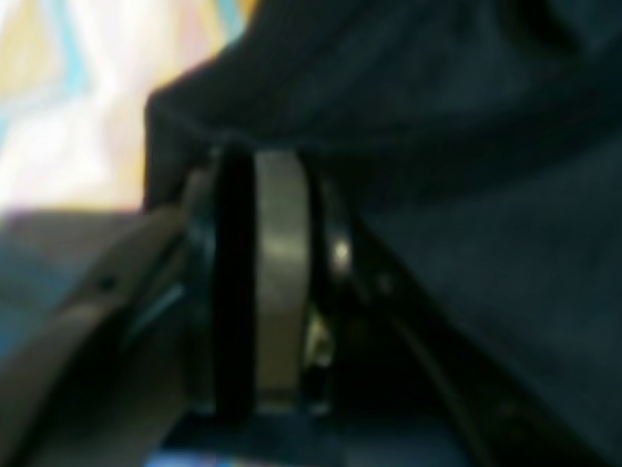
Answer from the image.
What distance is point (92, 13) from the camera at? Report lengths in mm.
The camera is 107 millimeters from point (92, 13).

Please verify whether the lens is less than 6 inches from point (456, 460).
yes

